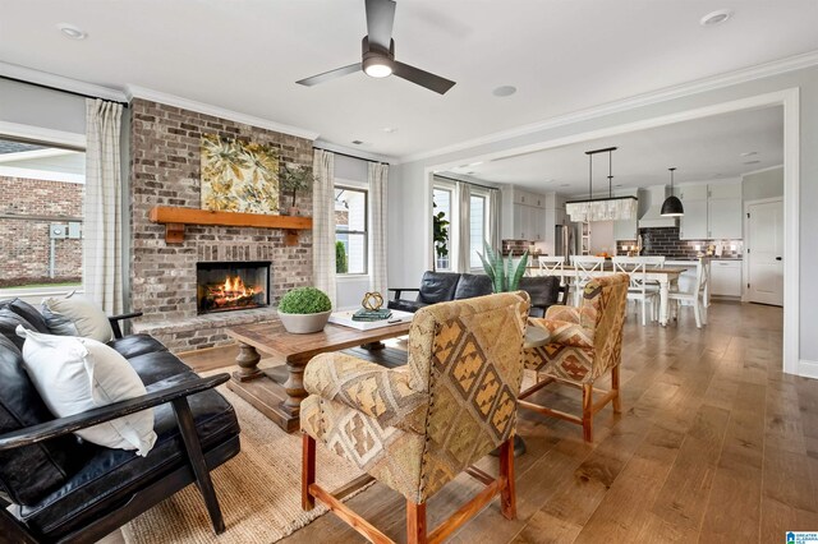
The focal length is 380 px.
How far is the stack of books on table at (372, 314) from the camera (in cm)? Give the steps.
Opposite edges: (352, 314), (391, 316)
Physical span ≈ 31.0 cm
Span in the image = sqrt((391 - 352)^2 + (316 - 314)^2) = 39 px
Depth = focal length * physical span / span in the image = 380 * 31.0 / 39 = 302.1 cm
